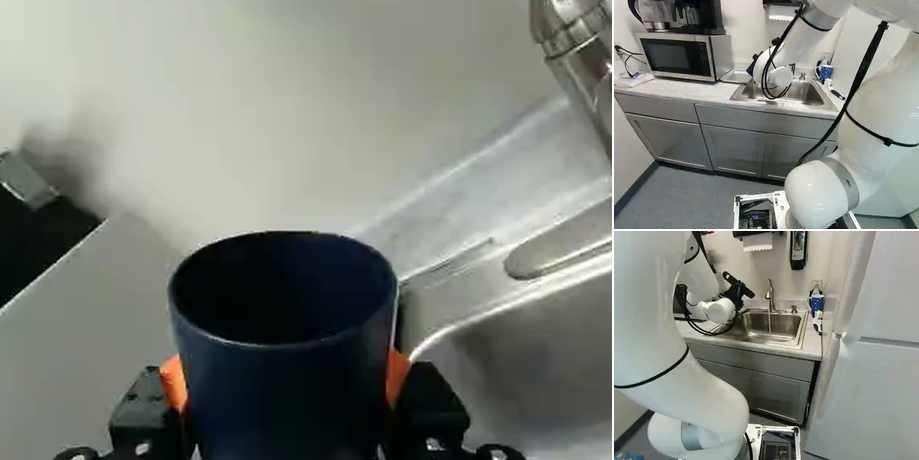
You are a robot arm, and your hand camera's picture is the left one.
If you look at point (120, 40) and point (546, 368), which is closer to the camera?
point (546, 368)

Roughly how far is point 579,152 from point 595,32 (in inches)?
6.23

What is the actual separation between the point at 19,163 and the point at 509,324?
2.042ft

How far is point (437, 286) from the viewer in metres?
0.46

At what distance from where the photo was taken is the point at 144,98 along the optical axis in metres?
0.52

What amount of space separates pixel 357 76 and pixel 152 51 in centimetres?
24.7

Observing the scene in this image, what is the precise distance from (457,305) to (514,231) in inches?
4.25

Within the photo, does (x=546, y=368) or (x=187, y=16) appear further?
(x=187, y=16)

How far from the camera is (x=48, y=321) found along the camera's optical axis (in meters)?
0.38

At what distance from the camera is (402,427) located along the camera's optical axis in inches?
4.86

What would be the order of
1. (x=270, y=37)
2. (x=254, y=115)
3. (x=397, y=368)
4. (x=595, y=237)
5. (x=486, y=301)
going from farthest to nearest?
(x=254, y=115) > (x=270, y=37) > (x=486, y=301) > (x=595, y=237) > (x=397, y=368)

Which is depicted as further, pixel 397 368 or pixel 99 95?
pixel 99 95

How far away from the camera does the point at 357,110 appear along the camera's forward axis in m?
0.46

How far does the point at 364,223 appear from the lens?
51.8 centimetres

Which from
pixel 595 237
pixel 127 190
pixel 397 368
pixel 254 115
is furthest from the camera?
pixel 127 190

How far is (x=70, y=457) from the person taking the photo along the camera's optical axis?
0.11 m

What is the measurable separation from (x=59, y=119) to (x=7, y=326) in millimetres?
341

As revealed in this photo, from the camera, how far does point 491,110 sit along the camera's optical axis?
43.2cm

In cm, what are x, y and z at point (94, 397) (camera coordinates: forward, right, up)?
(37.0, -21.8, -17.3)

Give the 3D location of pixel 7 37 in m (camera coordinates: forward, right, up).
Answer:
(0.521, -0.395, 0.252)

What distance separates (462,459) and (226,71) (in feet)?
1.52

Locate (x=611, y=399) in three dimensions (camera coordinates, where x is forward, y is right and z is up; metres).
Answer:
(0.338, 0.270, -0.150)

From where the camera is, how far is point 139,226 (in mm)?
526
